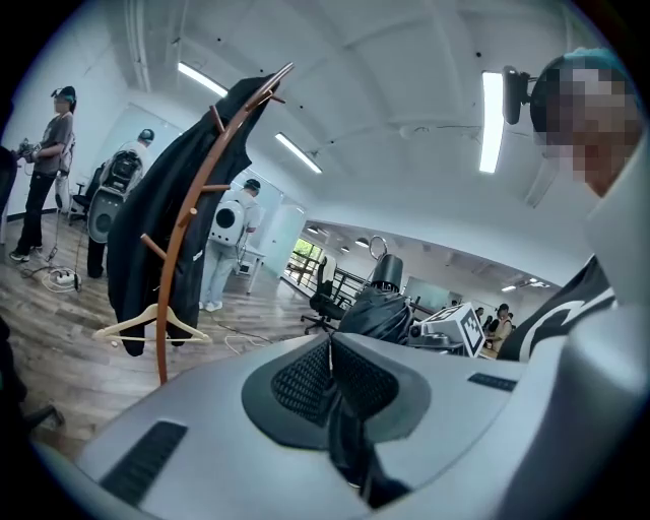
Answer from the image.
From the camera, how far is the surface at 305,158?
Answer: About 2.868 m from the camera.
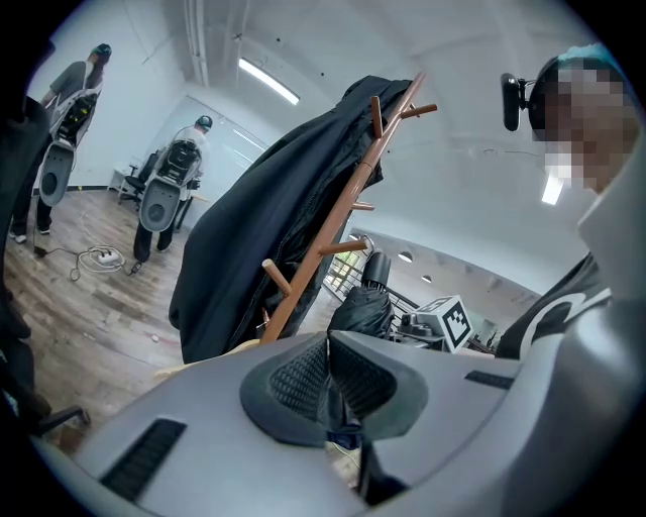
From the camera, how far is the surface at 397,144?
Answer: About 2.621 m from the camera.
